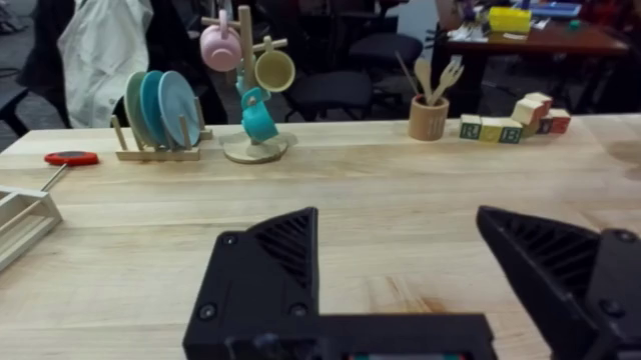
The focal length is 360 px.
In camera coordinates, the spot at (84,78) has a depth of 106.7 cm.
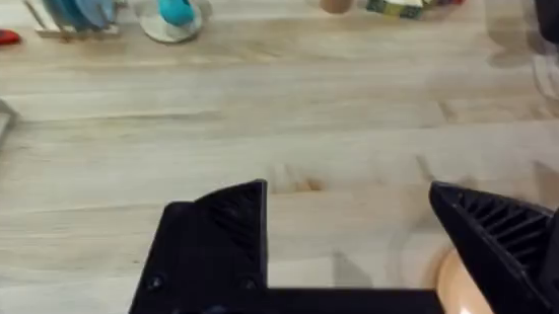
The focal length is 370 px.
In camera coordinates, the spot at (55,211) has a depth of 47.7 cm.
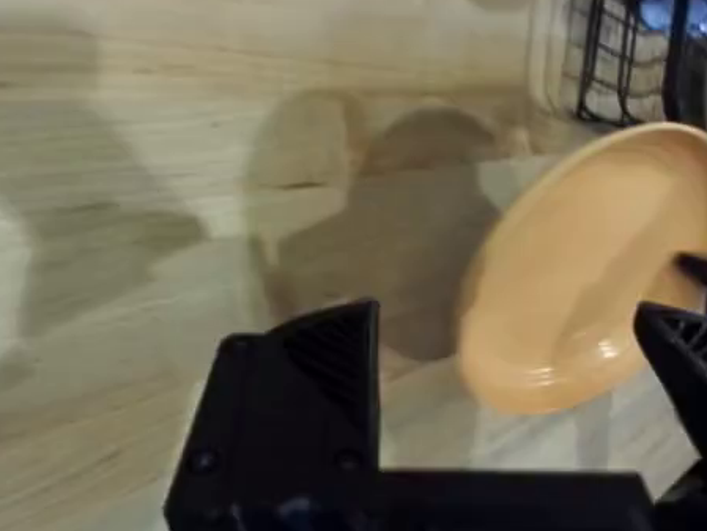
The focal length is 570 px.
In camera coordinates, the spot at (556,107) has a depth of 46.7 cm.
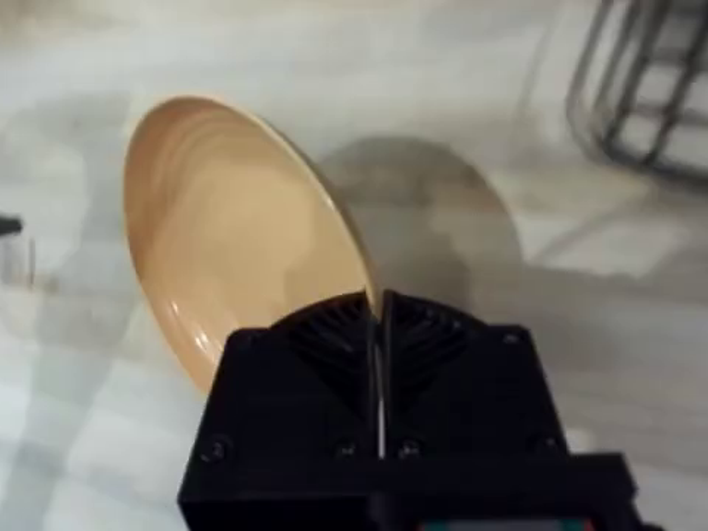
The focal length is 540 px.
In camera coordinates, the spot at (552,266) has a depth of 32.4 cm.
